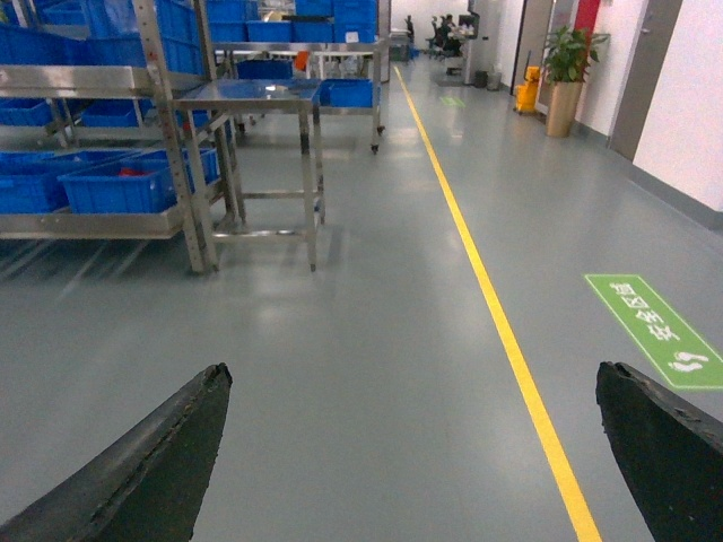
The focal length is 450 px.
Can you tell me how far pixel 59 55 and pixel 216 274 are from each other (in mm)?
1132

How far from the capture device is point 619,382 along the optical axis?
0.093 meters

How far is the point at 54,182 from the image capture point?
1882mm

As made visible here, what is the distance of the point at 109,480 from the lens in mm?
66

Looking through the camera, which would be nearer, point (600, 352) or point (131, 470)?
point (131, 470)

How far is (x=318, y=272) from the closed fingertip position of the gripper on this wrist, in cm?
208.1

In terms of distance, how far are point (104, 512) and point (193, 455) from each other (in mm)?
23

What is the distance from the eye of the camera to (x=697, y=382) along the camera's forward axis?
5.071 feet

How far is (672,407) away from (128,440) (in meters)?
0.096

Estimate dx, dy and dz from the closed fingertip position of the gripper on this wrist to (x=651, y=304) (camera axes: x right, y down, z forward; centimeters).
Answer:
(121.7, 7.6, 186.2)

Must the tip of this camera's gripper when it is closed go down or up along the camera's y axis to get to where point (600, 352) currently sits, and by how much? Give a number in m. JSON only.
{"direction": "down", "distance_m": 0.241}

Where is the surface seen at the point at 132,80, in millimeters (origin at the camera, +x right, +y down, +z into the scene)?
(-827, -706, 1582)

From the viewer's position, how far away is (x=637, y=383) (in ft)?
0.303

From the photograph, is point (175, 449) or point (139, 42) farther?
point (139, 42)

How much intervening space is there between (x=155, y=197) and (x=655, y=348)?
6.742 feet

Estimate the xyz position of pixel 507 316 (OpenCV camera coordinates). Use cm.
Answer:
(56.9, 14.5, 186.4)

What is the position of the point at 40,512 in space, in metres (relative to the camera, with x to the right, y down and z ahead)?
(-0.044, 0.031, 0.061)

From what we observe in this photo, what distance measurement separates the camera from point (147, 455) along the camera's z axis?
7.1 centimetres

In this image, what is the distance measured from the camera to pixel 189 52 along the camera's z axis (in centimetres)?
214.8

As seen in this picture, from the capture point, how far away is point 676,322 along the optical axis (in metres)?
1.854

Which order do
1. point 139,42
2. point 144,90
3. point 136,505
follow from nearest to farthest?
point 136,505
point 144,90
point 139,42

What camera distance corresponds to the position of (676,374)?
157.7 cm

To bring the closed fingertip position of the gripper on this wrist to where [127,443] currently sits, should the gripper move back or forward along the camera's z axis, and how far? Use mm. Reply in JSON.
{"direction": "back", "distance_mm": 27}

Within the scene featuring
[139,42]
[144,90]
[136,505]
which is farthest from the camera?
[139,42]

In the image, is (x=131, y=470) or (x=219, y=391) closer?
(x=131, y=470)

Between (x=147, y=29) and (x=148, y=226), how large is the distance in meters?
0.725
